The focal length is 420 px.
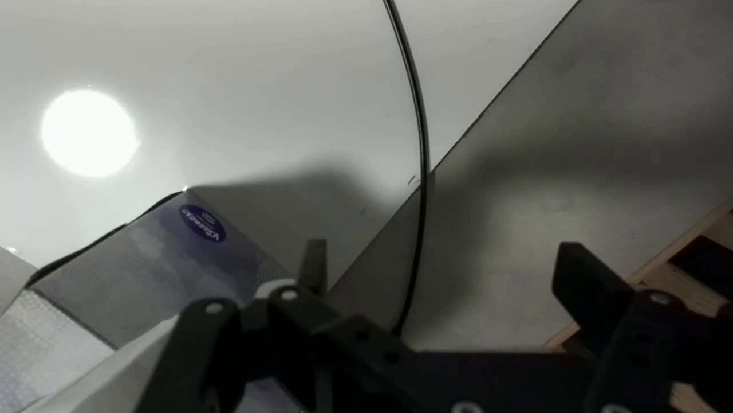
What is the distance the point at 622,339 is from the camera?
9.1 centimetres

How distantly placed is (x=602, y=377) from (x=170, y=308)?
16.5 centimetres

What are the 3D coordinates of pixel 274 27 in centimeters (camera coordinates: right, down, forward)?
(-5.3, -10.3, 23.9)

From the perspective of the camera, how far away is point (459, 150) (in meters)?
0.26

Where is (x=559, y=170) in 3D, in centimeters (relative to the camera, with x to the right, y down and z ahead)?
(11.9, -2.4, 26.1)

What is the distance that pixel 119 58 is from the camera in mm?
245

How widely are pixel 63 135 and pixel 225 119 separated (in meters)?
0.10

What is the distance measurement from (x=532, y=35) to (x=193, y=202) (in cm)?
22.4

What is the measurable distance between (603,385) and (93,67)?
29.0cm

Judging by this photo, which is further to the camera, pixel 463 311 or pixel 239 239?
pixel 463 311

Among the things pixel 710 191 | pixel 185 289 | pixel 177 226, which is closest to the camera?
pixel 185 289

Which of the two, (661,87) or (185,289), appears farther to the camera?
(661,87)

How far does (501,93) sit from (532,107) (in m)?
0.02

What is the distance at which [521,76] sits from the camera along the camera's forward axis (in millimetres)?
245

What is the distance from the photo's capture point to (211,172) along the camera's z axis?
26.7 centimetres

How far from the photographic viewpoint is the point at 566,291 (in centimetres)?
15.1

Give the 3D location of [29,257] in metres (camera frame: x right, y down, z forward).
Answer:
(-0.231, 0.033, 0.287)

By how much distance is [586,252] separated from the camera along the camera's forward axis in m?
0.15

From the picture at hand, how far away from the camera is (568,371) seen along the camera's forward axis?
0.295 ft

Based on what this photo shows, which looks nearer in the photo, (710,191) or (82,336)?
(82,336)

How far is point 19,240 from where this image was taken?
0.28m

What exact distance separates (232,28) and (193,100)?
0.158 ft

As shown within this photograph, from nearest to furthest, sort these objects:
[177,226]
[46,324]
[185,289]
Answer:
[46,324]
[185,289]
[177,226]
